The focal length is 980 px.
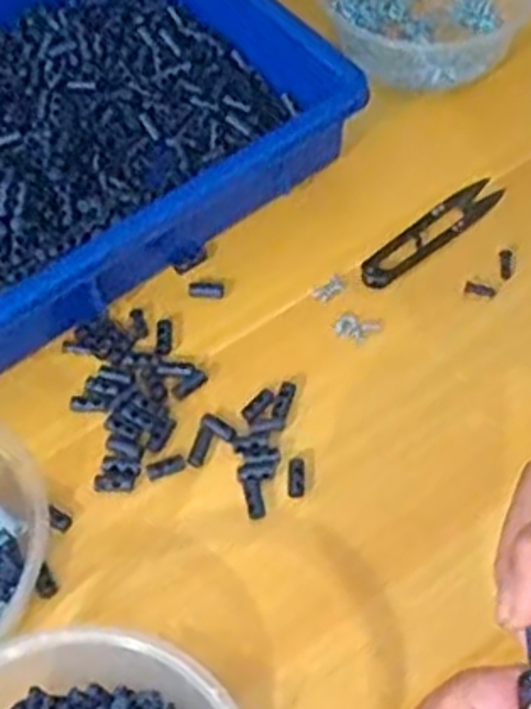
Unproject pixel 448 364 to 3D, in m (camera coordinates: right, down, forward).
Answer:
(0.094, 0.005, 0.494)

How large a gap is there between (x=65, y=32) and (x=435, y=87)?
0.23 m

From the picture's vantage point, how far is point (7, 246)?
526 millimetres

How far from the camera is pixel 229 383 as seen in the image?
49.8 cm

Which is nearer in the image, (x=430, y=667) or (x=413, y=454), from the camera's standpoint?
(x=430, y=667)

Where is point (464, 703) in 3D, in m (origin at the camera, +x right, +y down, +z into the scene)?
(0.049, 0.087, 0.238)

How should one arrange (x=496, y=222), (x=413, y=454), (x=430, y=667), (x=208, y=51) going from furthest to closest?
1. (x=208, y=51)
2. (x=496, y=222)
3. (x=413, y=454)
4. (x=430, y=667)

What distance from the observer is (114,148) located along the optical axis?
57.1 cm

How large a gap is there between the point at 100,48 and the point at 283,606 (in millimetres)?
354

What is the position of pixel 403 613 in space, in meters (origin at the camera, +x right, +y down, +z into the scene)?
(0.062, 0.116, 0.433)

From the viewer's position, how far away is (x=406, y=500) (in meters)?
0.46

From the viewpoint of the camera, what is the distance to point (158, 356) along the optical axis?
50.8 cm

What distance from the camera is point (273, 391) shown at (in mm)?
493

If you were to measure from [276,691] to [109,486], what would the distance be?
12.7 cm

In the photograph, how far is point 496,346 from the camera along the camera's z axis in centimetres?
50.2

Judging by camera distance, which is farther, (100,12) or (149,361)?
(100,12)

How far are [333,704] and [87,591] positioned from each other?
0.12 meters

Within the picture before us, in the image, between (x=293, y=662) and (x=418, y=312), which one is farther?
(x=418, y=312)

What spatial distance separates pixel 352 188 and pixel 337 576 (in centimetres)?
22.6

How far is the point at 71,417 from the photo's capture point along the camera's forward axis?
0.50 m

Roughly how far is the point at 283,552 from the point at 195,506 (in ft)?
0.16

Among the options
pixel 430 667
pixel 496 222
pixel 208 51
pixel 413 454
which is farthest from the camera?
pixel 208 51

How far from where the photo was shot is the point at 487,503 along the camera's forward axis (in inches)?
17.87
